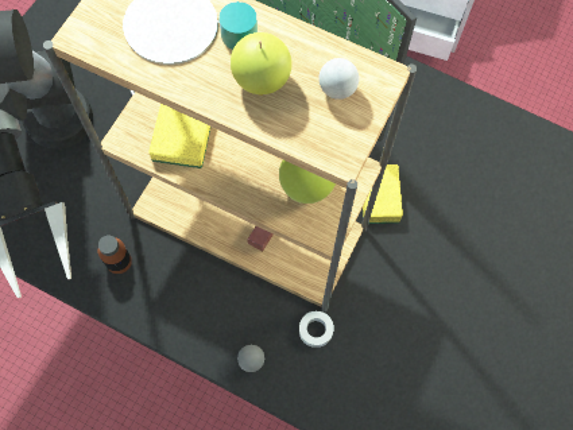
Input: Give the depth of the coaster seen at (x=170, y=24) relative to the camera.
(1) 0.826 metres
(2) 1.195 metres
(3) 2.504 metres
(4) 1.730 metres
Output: 1
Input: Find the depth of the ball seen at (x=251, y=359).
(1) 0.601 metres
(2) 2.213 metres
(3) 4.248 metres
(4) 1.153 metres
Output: 4
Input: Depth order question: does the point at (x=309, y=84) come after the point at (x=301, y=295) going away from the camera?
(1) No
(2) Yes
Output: 1
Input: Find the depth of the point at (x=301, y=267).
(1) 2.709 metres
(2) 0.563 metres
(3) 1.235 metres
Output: 3
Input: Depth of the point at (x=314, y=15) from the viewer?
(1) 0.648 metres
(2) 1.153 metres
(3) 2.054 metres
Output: 2
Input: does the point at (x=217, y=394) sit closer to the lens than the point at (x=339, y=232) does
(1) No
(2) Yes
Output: 1
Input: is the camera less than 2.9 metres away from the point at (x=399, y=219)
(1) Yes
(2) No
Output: 1
